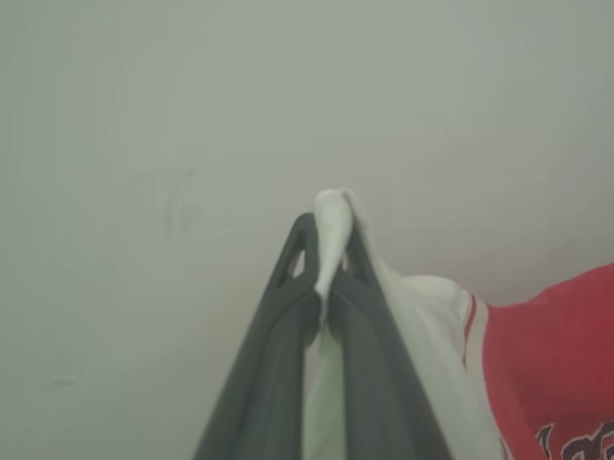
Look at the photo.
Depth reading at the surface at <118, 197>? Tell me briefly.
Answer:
It's 277mm away.
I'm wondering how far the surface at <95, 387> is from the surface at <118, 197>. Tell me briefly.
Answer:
Roughly 147mm in a straight line.
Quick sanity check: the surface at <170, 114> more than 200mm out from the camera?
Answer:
yes
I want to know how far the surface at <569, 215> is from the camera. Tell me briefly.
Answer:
It's roughly 368mm from the lens.
